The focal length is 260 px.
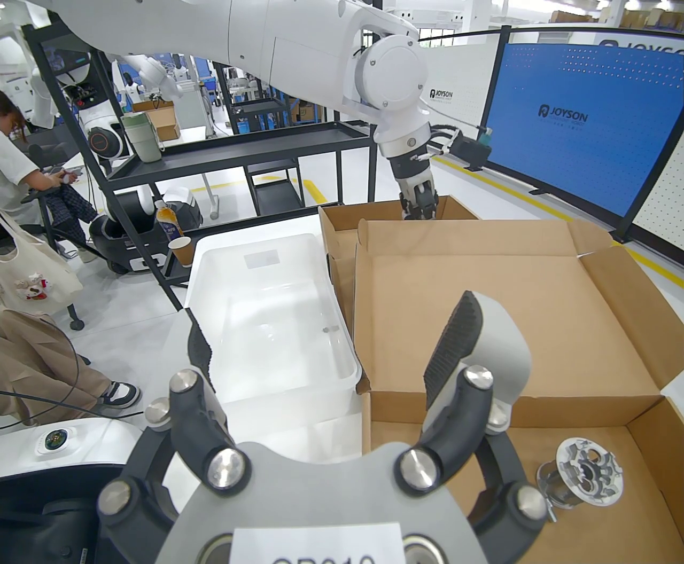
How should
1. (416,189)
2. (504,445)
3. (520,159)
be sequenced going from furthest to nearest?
(520,159) → (416,189) → (504,445)

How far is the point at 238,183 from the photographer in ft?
8.37

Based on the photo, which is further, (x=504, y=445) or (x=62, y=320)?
(x=62, y=320)

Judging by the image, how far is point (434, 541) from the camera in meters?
0.05

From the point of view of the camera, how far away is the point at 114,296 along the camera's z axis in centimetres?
141.3

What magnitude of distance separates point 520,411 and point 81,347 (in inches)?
65.30

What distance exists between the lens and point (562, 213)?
168.6 cm

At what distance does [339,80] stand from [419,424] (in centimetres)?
39.0

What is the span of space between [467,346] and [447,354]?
12 millimetres

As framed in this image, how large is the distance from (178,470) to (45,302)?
127.0 cm

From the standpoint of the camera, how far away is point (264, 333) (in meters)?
0.41

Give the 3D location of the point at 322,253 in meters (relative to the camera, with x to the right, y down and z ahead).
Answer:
(-0.021, -0.037, 0.467)

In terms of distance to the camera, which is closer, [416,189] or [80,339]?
[416,189]

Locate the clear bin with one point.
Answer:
(267, 299)

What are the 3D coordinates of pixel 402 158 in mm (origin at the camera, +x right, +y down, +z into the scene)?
(98, -166, 364)

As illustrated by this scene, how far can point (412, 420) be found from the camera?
0.926 feet

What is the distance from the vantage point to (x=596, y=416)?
0.25 meters

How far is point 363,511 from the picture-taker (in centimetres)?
5.1
